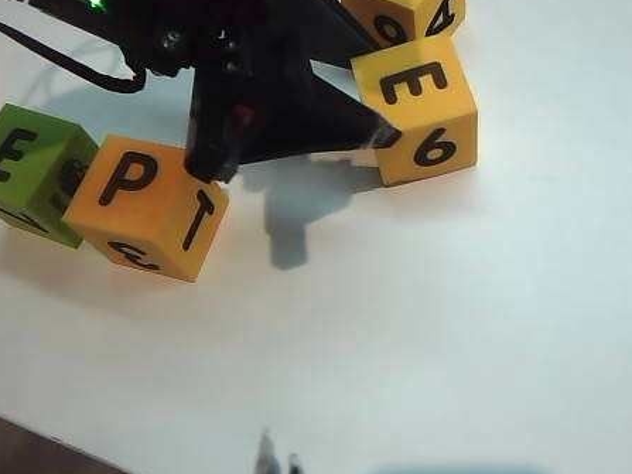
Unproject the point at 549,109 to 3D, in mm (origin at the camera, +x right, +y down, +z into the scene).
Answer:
(124, -68, 338)

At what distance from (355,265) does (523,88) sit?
136mm

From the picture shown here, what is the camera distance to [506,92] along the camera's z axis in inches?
13.71

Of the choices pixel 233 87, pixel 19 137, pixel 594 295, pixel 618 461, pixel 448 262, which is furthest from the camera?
pixel 19 137

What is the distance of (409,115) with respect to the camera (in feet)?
0.97

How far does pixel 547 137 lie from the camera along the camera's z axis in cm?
33.1

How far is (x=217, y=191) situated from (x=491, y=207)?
14.1 centimetres

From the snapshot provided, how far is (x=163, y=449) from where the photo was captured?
300 millimetres

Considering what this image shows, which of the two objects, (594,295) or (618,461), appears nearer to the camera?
(618,461)

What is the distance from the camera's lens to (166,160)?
31.1cm

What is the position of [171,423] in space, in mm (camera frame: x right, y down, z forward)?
(-67, 87, 305)

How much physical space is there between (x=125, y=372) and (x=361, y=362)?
0.12 meters

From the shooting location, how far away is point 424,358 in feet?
0.96

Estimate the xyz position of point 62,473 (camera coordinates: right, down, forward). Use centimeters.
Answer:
(-40.6, 38.0, 106.3)

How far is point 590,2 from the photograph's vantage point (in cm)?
36.4

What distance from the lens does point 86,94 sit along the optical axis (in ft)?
1.35

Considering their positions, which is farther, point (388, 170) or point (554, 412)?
point (388, 170)

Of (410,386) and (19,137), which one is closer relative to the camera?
(410,386)

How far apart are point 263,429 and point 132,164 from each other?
0.14 meters

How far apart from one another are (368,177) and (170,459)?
0.553 feet

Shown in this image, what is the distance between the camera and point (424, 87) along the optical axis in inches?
11.83

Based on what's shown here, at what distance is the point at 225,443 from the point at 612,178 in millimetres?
225

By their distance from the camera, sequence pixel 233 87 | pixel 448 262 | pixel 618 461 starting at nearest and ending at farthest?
pixel 233 87 → pixel 618 461 → pixel 448 262
